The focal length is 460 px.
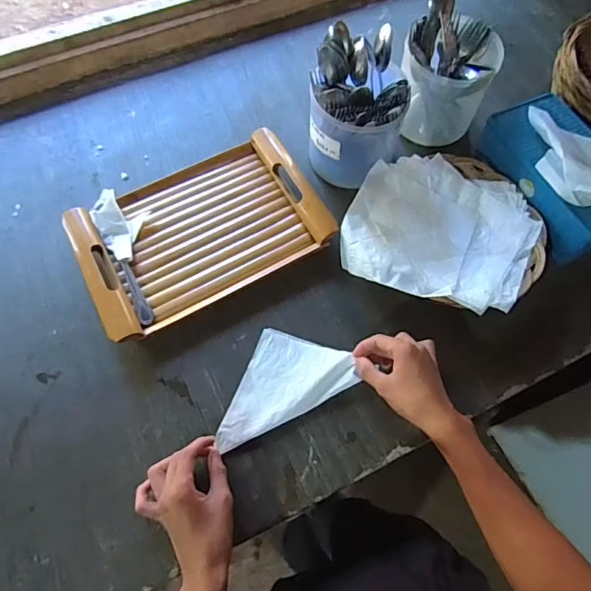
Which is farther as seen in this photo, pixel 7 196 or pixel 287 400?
pixel 7 196

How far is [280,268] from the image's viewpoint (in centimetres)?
65.6

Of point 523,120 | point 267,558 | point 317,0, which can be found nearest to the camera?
point 523,120

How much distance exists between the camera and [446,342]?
2.059 ft

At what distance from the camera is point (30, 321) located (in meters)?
0.644

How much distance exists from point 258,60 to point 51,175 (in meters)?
0.424

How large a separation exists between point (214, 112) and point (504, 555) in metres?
0.753

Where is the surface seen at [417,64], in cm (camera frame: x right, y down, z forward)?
(17.7, -33.5, 66.7)

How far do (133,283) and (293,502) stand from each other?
1.165 feet

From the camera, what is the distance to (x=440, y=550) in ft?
1.779

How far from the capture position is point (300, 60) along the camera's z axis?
856mm

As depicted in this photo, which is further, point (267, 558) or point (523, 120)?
point (267, 558)

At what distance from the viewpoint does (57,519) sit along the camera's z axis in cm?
54.2

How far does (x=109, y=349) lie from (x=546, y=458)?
3.746 ft

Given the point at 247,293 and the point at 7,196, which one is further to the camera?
the point at 7,196

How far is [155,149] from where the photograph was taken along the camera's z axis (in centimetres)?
77.6

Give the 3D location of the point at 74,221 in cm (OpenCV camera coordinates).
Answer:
(-31.7, -10.6, 66.5)

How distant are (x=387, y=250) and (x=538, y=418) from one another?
0.850 meters

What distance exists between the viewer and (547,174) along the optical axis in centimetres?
62.1

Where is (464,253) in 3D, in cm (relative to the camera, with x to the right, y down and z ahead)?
(24.1, -6.0, 65.5)

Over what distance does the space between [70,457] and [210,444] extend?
0.179 metres

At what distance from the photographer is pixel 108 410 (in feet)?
1.940

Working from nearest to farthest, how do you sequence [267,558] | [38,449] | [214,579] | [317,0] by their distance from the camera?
[214,579] → [38,449] → [317,0] → [267,558]
